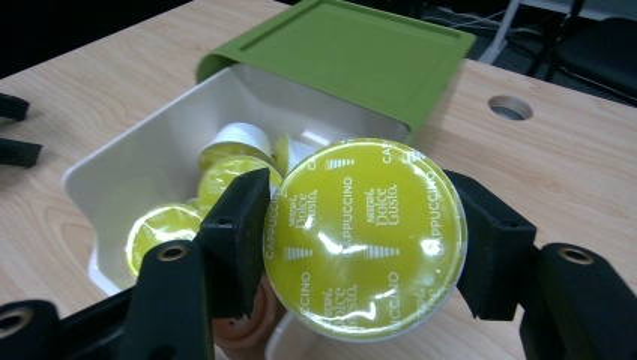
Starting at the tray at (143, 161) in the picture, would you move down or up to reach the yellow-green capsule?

down

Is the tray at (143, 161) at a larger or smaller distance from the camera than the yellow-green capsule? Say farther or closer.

farther

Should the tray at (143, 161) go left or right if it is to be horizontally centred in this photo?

right

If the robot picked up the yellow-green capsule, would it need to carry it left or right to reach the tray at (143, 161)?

left

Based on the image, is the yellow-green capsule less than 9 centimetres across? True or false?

True

